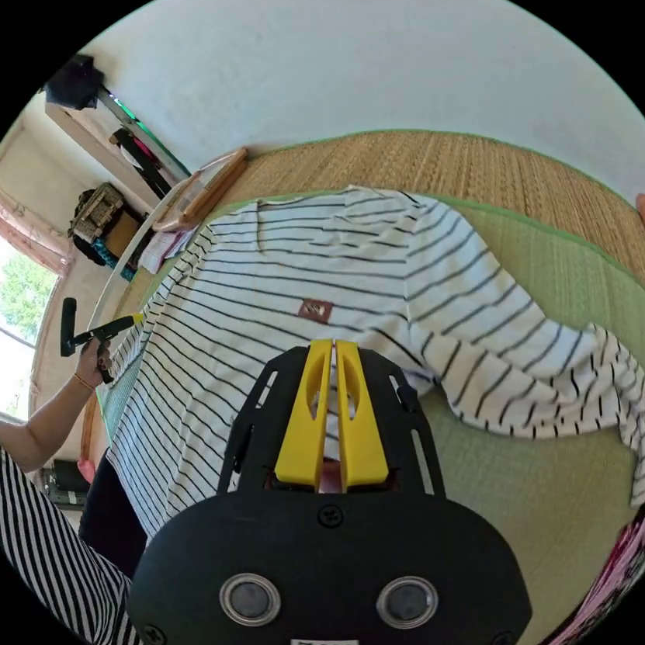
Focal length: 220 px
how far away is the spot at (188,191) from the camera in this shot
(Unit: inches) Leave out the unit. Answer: 25.6
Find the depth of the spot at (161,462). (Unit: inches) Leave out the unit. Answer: 10.0
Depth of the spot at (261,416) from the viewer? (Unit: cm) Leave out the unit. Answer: 7.2
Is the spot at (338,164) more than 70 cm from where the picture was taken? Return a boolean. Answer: False
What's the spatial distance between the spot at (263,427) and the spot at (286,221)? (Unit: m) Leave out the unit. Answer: 0.339
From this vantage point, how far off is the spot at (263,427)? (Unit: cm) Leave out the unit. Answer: 6.8
